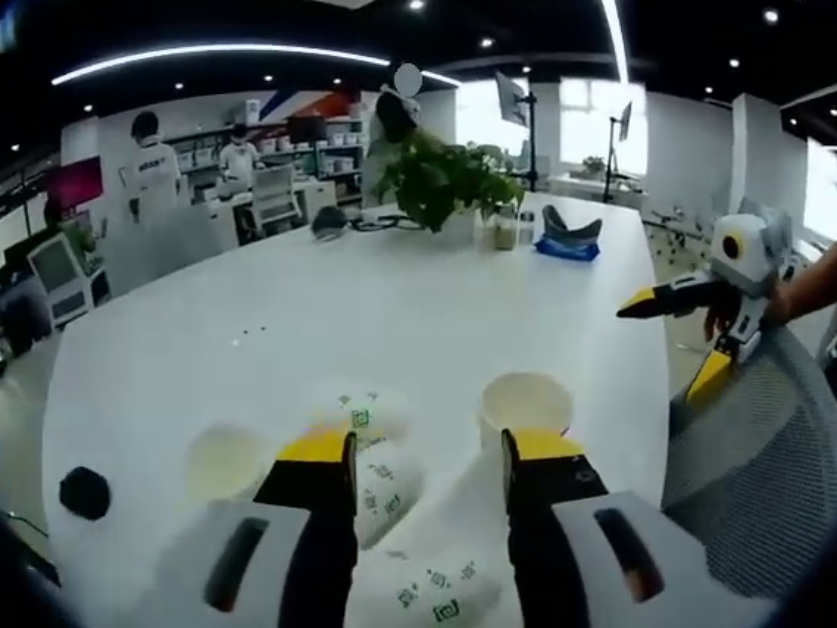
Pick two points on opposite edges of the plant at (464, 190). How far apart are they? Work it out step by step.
Physical size ≈ 37.2 cm
Endpoints: (382, 174), (518, 201)
Apparent size = √((518 − 382)² + (201 − 174)²) = 139 px
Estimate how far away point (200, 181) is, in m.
3.598
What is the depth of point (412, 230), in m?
1.023
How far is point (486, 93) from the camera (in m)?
5.070
